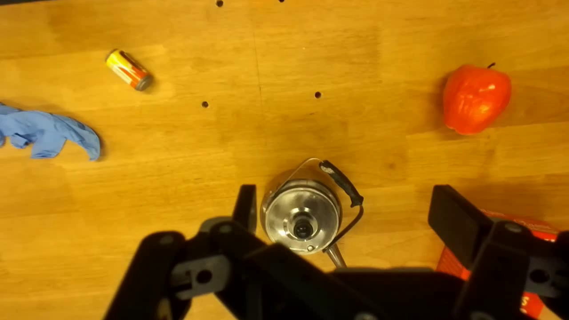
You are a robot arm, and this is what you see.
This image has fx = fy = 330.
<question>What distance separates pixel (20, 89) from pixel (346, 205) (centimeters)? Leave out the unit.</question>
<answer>50.2</answer>
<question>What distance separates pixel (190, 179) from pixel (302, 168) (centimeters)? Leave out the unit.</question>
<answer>17.1</answer>
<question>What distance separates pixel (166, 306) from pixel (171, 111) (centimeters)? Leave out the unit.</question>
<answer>42.2</answer>
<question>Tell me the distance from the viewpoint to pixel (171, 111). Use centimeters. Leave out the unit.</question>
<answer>46.8</answer>
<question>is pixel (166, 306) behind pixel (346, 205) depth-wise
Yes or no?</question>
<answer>No.</answer>
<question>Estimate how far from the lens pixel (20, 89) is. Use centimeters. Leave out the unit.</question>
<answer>46.7</answer>
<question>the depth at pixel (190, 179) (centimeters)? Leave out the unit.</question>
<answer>49.4</answer>
